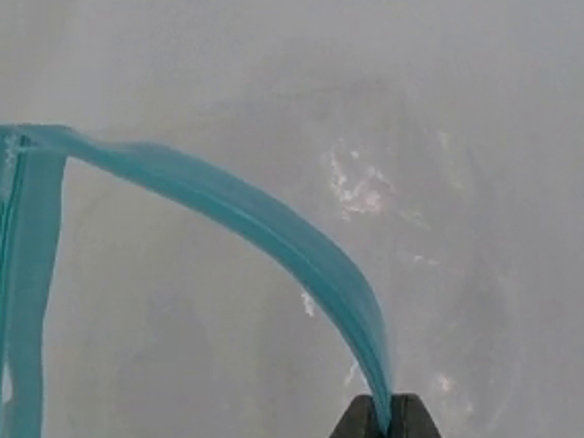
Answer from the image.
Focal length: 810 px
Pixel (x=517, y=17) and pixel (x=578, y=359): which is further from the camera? pixel (x=517, y=17)
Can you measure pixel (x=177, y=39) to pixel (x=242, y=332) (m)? 0.130 m
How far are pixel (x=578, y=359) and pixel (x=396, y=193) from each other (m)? 0.099 m
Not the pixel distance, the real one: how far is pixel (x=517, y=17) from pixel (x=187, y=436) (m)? 0.223 m
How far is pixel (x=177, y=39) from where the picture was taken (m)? 0.364 m
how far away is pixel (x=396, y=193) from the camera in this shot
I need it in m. 0.329 m
